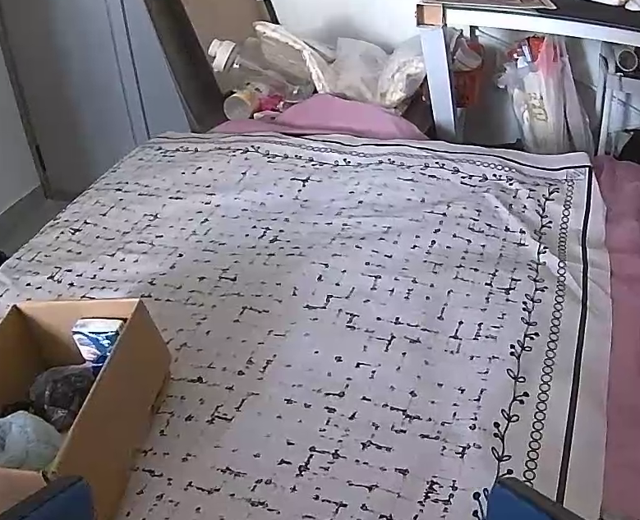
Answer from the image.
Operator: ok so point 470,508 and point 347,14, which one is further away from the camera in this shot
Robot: point 347,14
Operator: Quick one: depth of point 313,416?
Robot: 51.2 cm
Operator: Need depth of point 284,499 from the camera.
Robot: 44.2 cm
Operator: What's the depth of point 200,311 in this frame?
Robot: 65.7 cm
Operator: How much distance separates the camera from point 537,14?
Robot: 83.6 cm
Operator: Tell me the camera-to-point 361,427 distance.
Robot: 50.1 cm
